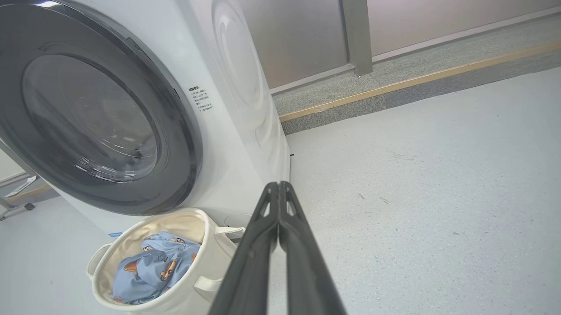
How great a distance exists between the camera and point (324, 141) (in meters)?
1.035

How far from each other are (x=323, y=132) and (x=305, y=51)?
1.611ft

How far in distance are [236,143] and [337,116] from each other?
77.8 cm

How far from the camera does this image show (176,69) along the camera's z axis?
0.383 meters

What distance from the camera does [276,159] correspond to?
27.72 inches

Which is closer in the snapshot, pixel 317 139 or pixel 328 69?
pixel 317 139

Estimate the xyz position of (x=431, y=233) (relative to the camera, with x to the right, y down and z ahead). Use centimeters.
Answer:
(39.0, 19.7, 53.4)

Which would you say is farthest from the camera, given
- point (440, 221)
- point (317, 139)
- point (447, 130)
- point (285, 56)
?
point (285, 56)

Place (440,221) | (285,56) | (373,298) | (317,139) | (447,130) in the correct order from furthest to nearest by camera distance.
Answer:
1. (285,56)
2. (317,139)
3. (447,130)
4. (440,221)
5. (373,298)

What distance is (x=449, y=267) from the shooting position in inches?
18.13

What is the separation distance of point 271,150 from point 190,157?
272 mm

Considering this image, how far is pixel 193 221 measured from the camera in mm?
592

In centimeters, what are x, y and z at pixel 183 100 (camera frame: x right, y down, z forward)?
(-17.5, -10.4, 39.9)

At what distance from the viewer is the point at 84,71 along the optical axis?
397 millimetres

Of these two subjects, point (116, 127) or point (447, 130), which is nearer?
point (116, 127)

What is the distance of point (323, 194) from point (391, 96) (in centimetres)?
64.6

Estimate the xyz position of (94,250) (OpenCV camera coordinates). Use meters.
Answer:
(-0.814, 0.421, 0.930)

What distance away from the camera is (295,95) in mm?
1260

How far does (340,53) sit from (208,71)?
3.475ft

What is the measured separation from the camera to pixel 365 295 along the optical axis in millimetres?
470

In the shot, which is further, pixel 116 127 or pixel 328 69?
pixel 328 69

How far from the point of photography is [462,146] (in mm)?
737

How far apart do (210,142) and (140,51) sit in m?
0.203
